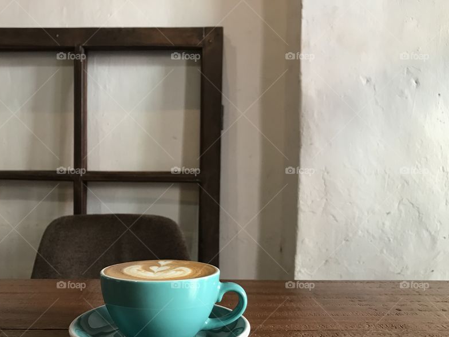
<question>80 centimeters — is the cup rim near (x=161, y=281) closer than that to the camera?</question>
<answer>yes</answer>
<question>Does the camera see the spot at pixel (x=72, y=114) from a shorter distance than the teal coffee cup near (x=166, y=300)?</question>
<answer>no</answer>
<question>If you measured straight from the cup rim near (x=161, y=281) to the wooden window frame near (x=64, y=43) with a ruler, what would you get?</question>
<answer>about 122 centimeters</answer>
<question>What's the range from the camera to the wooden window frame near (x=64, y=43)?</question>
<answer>about 172 centimeters</answer>
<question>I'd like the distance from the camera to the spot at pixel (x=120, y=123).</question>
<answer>about 179 centimeters</answer>
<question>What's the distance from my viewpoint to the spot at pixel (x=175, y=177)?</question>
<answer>about 174 centimeters</answer>
